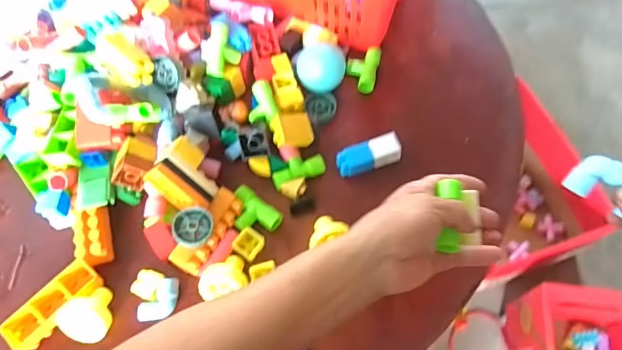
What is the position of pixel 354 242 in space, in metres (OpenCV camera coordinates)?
(0.029, 0.045, 0.308)

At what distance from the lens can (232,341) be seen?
281mm

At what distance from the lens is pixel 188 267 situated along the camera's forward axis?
17.83 inches

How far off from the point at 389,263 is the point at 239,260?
0.640ft

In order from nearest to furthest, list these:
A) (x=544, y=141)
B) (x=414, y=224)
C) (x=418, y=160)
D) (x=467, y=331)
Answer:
(x=414, y=224) → (x=418, y=160) → (x=467, y=331) → (x=544, y=141)

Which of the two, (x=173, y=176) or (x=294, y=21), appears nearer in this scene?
(x=173, y=176)

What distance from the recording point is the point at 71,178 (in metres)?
0.476

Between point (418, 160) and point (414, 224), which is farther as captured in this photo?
point (418, 160)

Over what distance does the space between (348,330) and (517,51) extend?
1.311 metres

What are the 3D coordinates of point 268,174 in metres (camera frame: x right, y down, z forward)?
(-0.048, 0.000, 0.514)

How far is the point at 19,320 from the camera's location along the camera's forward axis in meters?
0.425

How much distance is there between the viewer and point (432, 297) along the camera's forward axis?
44.1cm

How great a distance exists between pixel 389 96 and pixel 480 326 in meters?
0.632

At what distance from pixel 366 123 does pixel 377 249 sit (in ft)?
0.894

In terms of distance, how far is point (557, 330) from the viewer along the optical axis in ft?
3.250

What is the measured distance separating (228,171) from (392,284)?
258 mm

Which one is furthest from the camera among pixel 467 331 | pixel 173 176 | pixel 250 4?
pixel 467 331

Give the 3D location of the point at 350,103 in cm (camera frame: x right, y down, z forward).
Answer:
(4.9, -8.9, 57.2)

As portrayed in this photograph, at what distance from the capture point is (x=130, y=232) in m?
0.497

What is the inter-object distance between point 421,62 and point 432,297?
307 millimetres

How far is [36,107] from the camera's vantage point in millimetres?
530

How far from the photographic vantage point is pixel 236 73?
0.555 m
